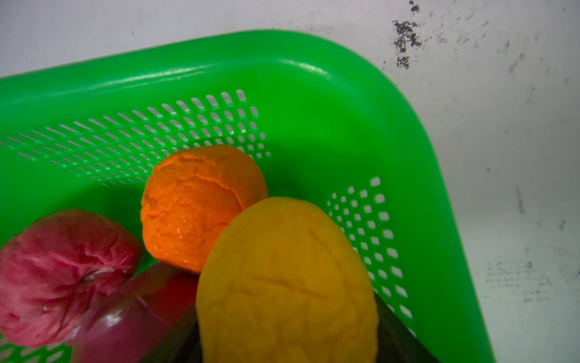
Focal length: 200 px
Q: Between the point at (289,262) and the orange ball @ (200,207), how far is it?
A: 5.6 cm.
Q: Tell me how far into the scene the point at (289,262) sits, measured from the camera.
A: 6.5 cm.
Q: Distance from camera to the orange ball @ (200,207): does it exceed 20 cm? True or false?
A: False.
Q: The point at (529,181) is how far from the camera?
A: 16.6 cm.
Q: Please compute the straight-line distance between the point at (422,54) and the point at (147,88).
A: 22.2 cm.
Q: between the point at (422,54) and the point at (314,134) which is further from camera
A: The point at (422,54).
Q: The point at (469,239) vs the point at (147,88): is the first one nearer the camera? True or false?
A: False.
Q: How far into the scene is the point at (356,91), counting from the camera?
A: 8.5 cm.
